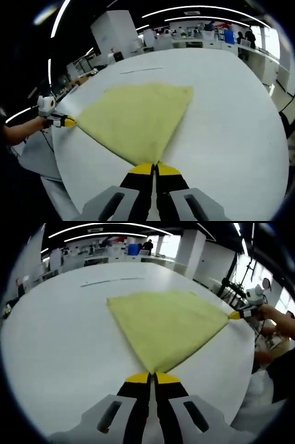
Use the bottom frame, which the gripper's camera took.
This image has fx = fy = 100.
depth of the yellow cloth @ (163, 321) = 20.0 cm
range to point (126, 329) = 17.2 cm
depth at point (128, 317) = 19.4 cm
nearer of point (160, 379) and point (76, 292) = point (160, 379)
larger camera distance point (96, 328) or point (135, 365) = point (96, 328)
